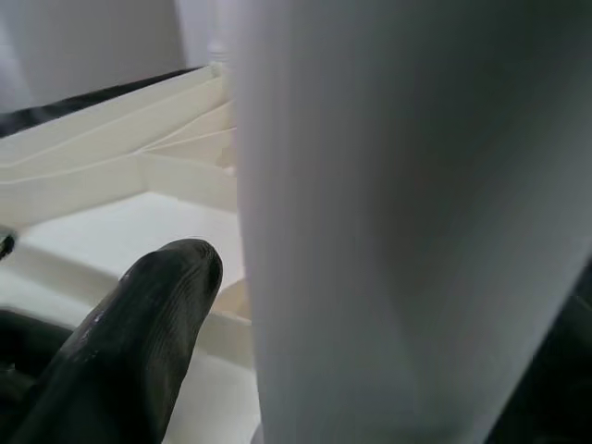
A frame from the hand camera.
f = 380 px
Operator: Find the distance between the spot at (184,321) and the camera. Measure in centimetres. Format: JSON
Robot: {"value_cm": 7.0}
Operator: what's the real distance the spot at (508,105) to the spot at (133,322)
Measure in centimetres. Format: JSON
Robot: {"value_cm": 6.4}
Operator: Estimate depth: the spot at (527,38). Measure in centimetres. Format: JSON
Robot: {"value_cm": 4.4}
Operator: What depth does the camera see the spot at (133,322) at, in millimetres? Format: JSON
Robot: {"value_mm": 61}
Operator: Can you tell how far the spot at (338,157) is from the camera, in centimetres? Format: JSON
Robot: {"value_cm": 6.1}
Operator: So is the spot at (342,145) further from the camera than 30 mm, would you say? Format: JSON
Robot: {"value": true}
